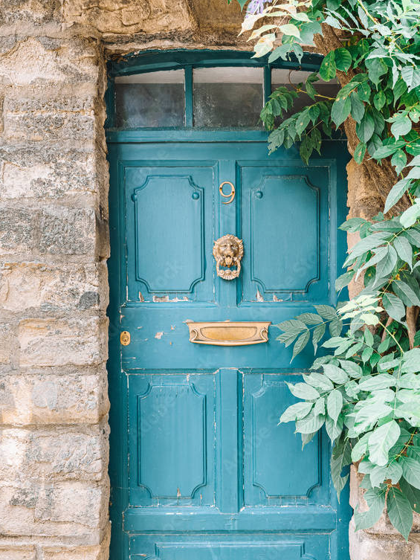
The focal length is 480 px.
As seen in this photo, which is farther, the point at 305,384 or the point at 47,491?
the point at 47,491

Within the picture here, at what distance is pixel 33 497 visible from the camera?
185cm

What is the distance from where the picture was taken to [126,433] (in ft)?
6.70

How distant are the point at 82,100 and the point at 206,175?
557 millimetres

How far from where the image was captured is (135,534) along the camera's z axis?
2.03 meters

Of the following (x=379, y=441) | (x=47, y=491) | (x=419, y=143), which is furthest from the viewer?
(x=47, y=491)

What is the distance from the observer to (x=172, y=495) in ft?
6.65

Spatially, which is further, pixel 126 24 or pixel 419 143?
pixel 126 24

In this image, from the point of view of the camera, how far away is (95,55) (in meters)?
1.92

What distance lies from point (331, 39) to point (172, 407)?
1.55 m

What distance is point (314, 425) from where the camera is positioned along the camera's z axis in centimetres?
155

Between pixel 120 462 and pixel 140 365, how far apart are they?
1.39 feet

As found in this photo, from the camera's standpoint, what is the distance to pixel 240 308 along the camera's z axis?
2033 millimetres

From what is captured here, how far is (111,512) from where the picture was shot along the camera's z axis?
203 cm

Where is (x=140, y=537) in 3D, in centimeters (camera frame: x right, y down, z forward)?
(-30, 111, 203)

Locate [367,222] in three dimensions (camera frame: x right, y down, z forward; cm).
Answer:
(53, -19, 161)

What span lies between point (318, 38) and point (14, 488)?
205cm

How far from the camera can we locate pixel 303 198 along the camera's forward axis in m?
2.04

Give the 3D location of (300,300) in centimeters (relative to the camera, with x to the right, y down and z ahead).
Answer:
(39, 9, 204)

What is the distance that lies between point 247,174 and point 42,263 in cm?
91

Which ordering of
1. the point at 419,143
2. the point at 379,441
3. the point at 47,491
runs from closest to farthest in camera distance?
the point at 379,441 → the point at 419,143 → the point at 47,491

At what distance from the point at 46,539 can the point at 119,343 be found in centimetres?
81

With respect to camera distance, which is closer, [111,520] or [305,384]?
[305,384]
